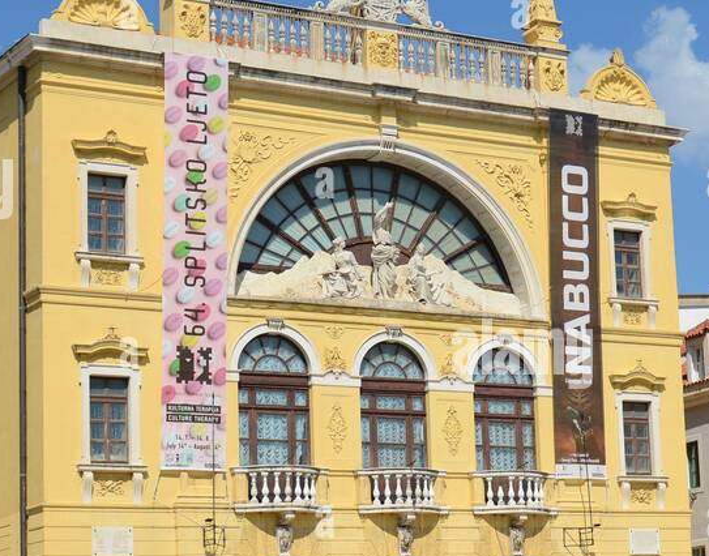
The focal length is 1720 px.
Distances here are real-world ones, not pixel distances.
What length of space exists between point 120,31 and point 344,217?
672 centimetres

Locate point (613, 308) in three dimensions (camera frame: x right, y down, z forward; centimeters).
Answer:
(655, 76, 4343)

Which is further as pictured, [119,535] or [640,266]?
[640,266]

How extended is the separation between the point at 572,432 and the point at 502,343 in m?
2.79

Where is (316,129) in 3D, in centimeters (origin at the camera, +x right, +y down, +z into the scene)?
(-86, -345, 4099)

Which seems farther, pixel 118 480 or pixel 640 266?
pixel 640 266

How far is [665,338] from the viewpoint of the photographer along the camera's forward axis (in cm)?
4389

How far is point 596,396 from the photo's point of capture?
42.5 meters

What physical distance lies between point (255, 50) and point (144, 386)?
8.40 metres

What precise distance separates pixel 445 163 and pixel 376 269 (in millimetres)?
3260

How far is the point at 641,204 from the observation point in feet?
145

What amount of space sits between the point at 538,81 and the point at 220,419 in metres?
12.8

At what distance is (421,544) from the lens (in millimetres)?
39737

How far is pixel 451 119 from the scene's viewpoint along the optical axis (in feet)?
140

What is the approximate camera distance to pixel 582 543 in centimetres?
4152

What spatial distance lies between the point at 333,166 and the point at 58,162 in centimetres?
684

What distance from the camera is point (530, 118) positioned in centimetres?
4339

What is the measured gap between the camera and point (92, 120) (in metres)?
38.7

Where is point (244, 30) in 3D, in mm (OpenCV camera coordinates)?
(-2495, -5688, 40824)

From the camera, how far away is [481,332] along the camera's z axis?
137ft
